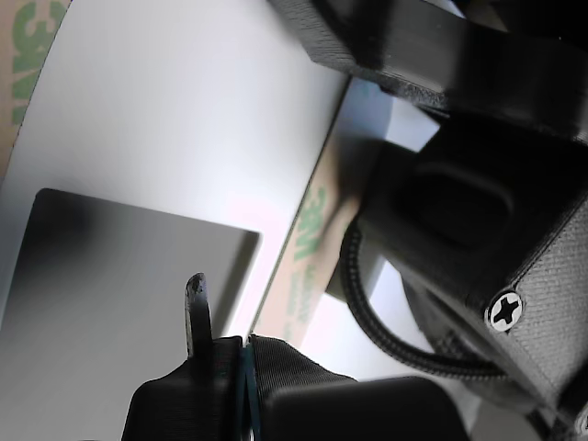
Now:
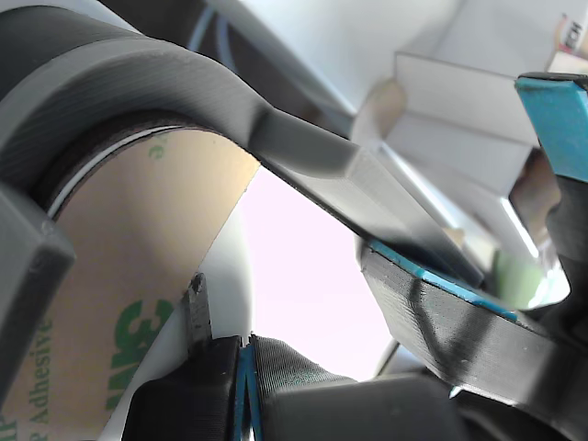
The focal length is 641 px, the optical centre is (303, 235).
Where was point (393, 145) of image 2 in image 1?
out of view
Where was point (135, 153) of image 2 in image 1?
out of view
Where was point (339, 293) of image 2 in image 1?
[248, 25]
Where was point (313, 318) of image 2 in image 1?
[225, 48]
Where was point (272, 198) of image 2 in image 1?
out of view
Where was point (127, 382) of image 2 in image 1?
[30, 93]
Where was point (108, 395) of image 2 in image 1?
[13, 107]
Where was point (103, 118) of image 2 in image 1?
out of view
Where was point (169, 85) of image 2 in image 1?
out of view
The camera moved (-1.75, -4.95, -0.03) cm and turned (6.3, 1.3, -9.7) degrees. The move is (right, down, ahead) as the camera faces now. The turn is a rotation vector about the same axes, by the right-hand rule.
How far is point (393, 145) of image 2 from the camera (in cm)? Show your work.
In image 1: out of view, so can't triangulate
Estimated depth ≈ 31.0 cm
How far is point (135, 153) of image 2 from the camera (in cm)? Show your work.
In image 1: out of view, so can't triangulate
Estimated depth ≈ 8.5 cm
